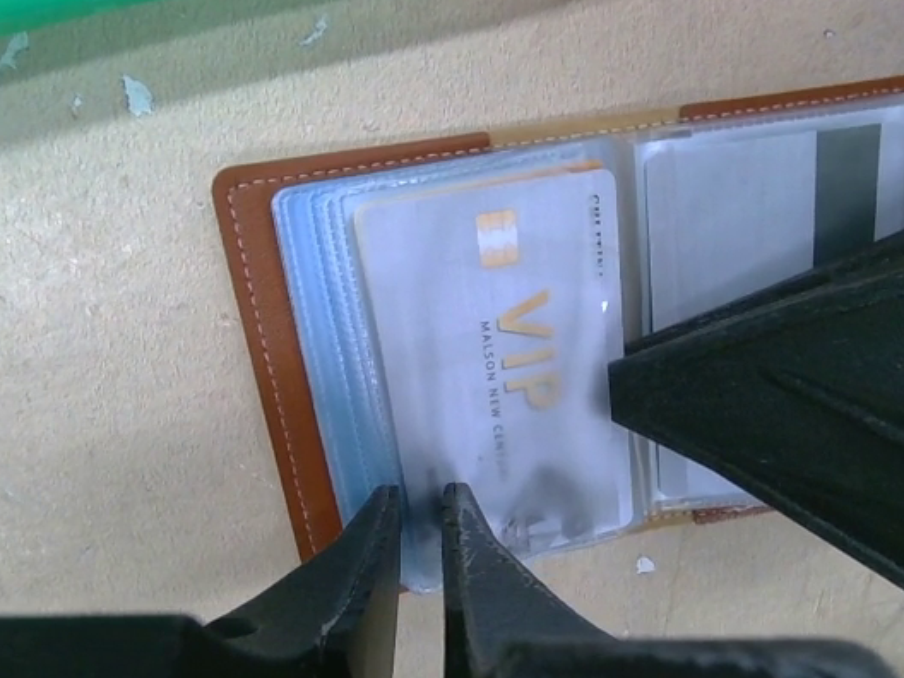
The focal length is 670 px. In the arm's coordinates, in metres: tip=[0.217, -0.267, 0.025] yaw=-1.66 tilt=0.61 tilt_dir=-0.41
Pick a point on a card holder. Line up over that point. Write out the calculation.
Card holder: pixel (290, 360)
Spot straight below the gripper: (413, 475)
Error right in the image: about -0.028 m
Error up in the image: about 0.031 m
Image right, in the arm's axes = (cos(yaw), sin(yaw)) = (cos(-1.66), sin(-1.66)) = (-0.089, -0.996)
Image up, in the arm's axes = (-sin(yaw), cos(yaw)) = (0.996, -0.089)
Move = error right * image right + error up * image up = -0.028 * (-0.089, -0.996) + 0.031 * (0.996, -0.089) = (0.033, 0.025) m
Target = tip + move = (0.217, -0.267) + (0.033, 0.025) = (0.250, -0.242) m
Length of the move = sqrt(0.033^2 + 0.025^2) = 0.041 m
Already lined up (within 0.02 m)? 0.041 >= 0.02, so no
